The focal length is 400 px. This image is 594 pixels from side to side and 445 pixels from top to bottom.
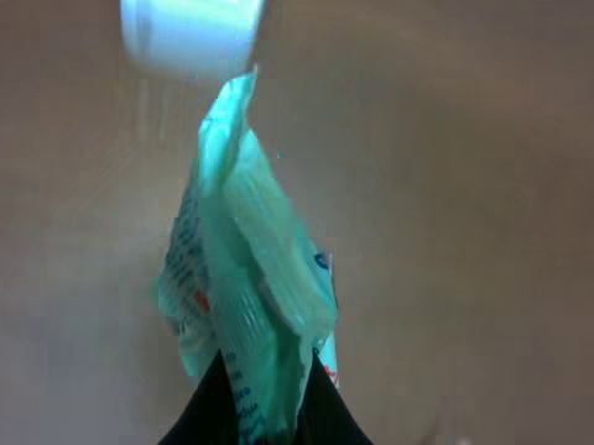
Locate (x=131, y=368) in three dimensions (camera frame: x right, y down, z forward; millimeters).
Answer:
(-105, 93, 247)

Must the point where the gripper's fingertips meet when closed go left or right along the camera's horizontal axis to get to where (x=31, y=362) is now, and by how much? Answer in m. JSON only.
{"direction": "left", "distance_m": 0.156}

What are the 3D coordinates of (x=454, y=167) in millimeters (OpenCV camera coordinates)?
(125, -44, 327)

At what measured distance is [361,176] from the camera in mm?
306

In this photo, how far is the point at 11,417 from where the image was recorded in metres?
0.227

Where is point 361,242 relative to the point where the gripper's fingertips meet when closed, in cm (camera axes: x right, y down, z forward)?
(5.3, -2.0, 20.3)

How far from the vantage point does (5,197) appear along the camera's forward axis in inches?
9.53

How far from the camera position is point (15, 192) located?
0.244 metres

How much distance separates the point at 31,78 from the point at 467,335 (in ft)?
1.179

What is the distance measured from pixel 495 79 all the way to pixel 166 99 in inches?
10.74

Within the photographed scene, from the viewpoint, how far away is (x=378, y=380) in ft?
0.942

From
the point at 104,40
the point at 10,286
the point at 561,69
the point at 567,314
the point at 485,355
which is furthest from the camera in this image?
the point at 561,69

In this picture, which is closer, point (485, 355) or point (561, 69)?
point (485, 355)

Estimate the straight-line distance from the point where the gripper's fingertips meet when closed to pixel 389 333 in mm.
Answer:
217

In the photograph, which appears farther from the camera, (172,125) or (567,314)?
(567,314)

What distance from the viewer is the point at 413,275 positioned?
0.305m

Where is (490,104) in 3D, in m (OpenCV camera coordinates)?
(0.162, -0.099, 0.344)

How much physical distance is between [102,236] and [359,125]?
20.2cm

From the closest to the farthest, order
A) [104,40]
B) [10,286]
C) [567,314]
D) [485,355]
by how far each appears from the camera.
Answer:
1. [10,286]
2. [104,40]
3. [485,355]
4. [567,314]

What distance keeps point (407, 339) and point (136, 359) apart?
188 millimetres

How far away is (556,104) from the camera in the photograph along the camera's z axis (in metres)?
0.361

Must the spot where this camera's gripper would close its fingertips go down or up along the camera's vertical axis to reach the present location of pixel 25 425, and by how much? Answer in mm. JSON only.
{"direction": "down", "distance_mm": 87}

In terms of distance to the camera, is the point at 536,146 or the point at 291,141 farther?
the point at 536,146

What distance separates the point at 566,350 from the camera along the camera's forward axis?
329mm

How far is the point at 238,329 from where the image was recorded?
75 millimetres

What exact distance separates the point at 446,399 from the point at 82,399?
0.816 feet

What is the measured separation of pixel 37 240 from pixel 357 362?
22.8 cm
